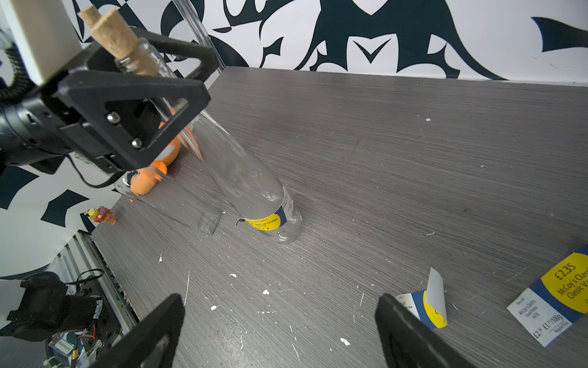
1. Can you tell me the distance from the gripper's fingers to the cork at (109, 30)?
0.172m away.
2. How far ahead of your fingertips is the curled label at (429, 305), counting only the way the gripper faces?
The curled label at (429, 305): 0.096m.
3. To point the jaws dead-on at the curled label at (429, 305), how much should they move horizontally and vertically in the gripper's own frame?
Approximately 0.171m to the right and 0.137m down.
